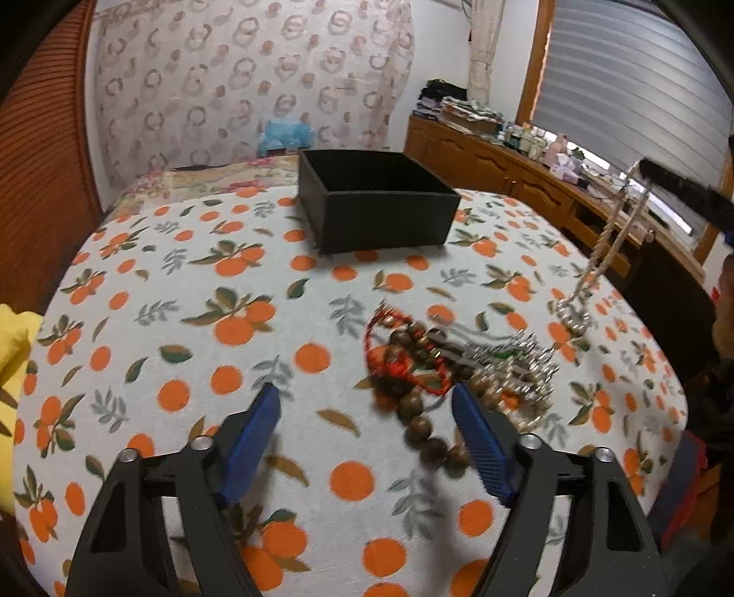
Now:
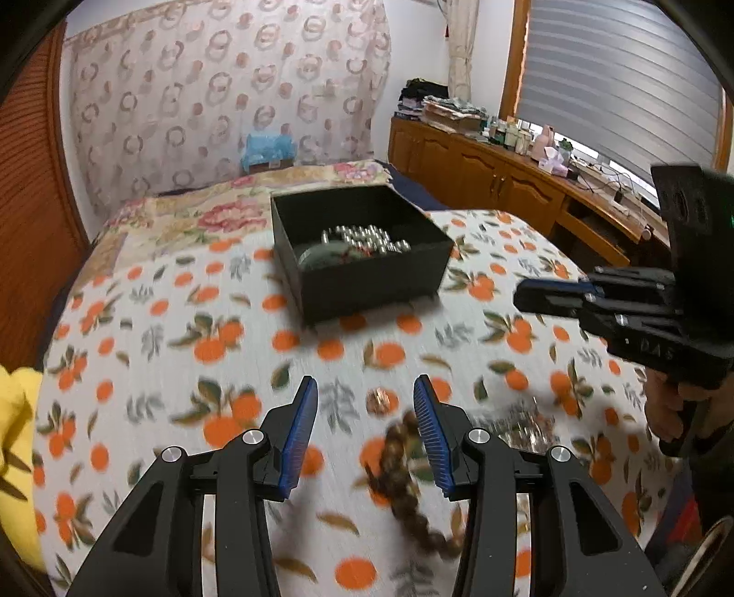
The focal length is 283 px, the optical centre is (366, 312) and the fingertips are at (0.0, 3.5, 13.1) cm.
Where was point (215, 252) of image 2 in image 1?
[241, 197]
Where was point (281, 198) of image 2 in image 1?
[310, 152]
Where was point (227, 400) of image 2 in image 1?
[242, 305]
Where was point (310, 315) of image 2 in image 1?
[327, 248]
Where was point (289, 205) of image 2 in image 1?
[319, 156]
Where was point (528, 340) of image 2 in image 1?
[527, 293]
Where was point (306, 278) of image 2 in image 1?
[331, 202]
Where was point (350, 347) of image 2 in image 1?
[363, 273]
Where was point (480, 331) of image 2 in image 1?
[483, 278]
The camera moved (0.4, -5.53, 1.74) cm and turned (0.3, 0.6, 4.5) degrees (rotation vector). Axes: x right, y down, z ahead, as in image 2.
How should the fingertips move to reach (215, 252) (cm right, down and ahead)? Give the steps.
Same point in image 1: (241, 197)
Lens distortion: too large to triangulate
Depth ~ 26.9 cm
Right of the camera ~ -16.3 cm
Down from the camera ~ -6.5 cm
Offset = (right, down, depth) - fingertips = (-16.3, -6.5, 26.9) - (0.0, 3.5, 13.1) = (-16.3, -10.0, 13.8) cm
Is that point where the fingertips would close? no
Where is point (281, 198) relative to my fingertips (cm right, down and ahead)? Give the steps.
Same point in image 1: (310, 152)
Lens distortion: too large to triangulate
Depth ~ 25.0 cm
Right of the camera ~ -8.3 cm
Down from the camera ~ -11.1 cm
Offset = (right, down, depth) - fingertips = (-8.3, -11.1, 25.0) - (0.0, 3.5, 13.1) = (-8.3, -14.6, 11.9) cm
Is that point where the fingertips would close? no
